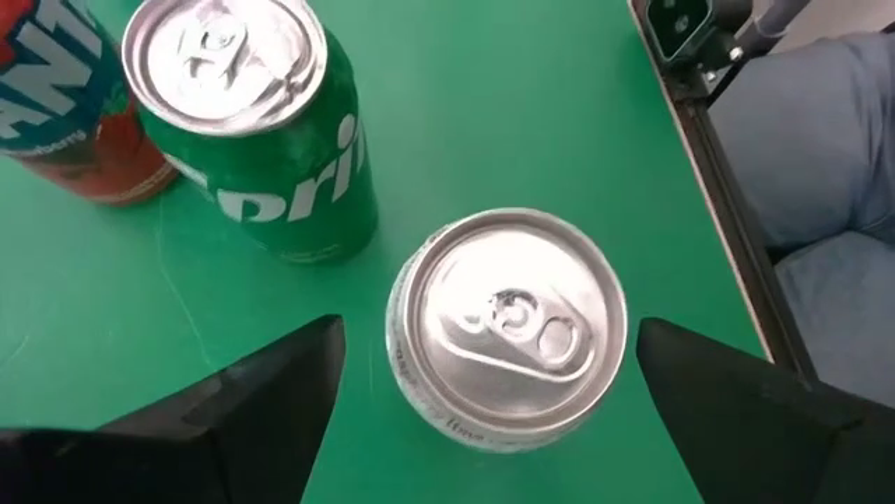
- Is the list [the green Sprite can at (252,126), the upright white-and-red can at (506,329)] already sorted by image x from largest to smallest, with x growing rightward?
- no
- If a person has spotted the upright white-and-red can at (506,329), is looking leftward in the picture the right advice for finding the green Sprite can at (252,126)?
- yes
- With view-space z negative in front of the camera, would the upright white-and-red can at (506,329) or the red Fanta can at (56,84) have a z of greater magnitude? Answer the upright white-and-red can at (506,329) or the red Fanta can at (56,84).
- the red Fanta can
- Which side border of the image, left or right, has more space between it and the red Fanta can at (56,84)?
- right
